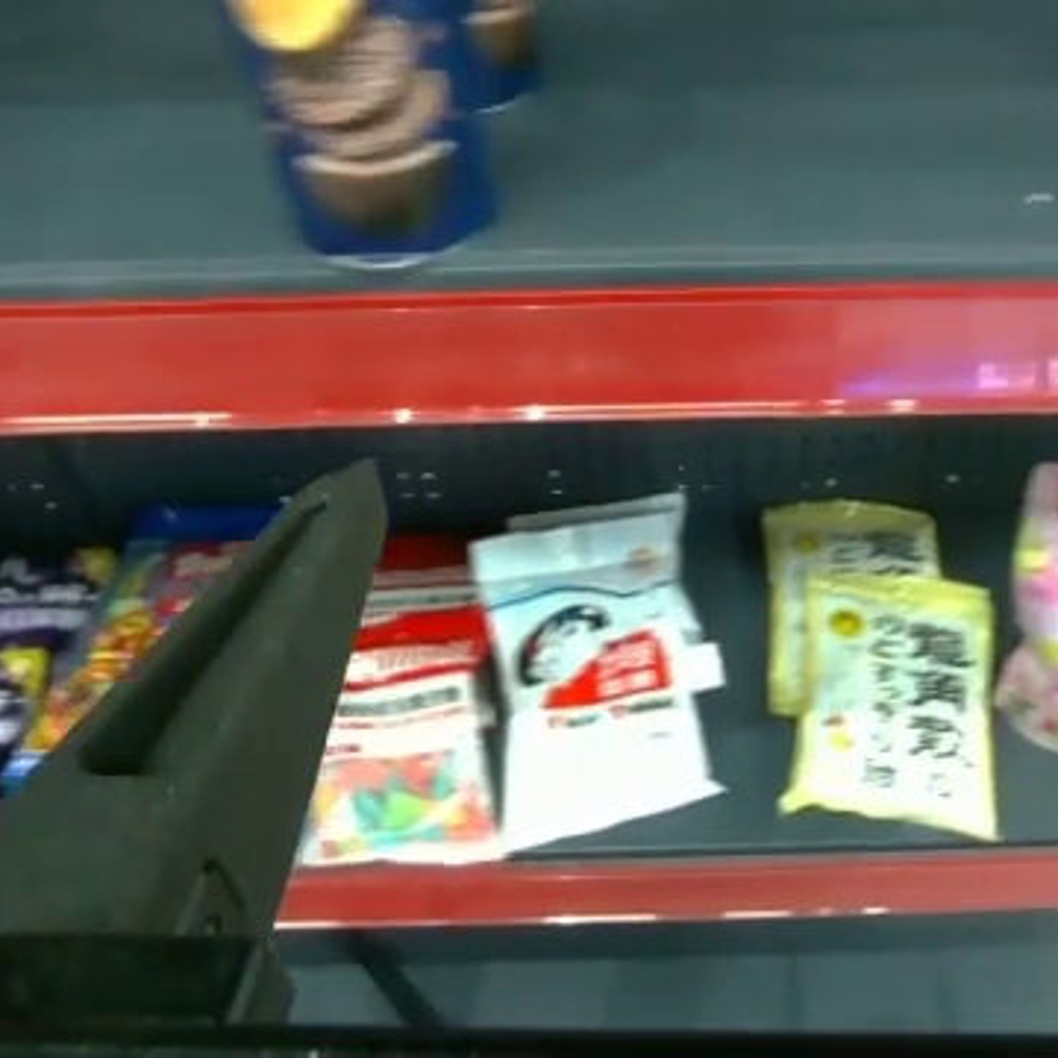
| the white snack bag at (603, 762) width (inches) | 4.7 |
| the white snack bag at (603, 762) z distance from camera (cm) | 61.5 |
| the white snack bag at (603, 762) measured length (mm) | 207 |
